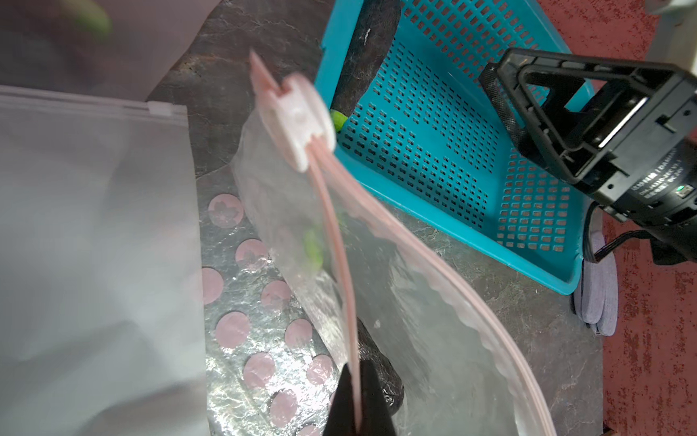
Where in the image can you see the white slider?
[300,119]

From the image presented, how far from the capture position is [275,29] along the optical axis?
255 mm

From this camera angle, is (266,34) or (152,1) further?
(266,34)

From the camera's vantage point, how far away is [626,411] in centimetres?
56.1

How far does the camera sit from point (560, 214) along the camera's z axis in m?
0.332

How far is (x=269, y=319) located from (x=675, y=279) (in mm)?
788

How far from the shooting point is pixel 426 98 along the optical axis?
339 millimetres

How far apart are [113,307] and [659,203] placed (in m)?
0.359

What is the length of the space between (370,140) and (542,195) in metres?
0.247

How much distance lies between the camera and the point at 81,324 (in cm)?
17.8

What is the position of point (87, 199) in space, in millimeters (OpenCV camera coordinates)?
(-169, -11, 183)

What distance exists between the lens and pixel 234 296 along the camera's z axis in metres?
0.226

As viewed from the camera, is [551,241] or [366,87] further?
[551,241]

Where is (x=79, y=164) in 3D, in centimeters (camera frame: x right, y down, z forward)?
(-17.3, -3.2, 18.2)

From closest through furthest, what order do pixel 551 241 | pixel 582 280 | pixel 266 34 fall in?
pixel 266 34 < pixel 551 241 < pixel 582 280

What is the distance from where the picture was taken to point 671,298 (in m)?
0.527

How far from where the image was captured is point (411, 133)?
32.7cm

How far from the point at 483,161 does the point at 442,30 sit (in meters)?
0.172
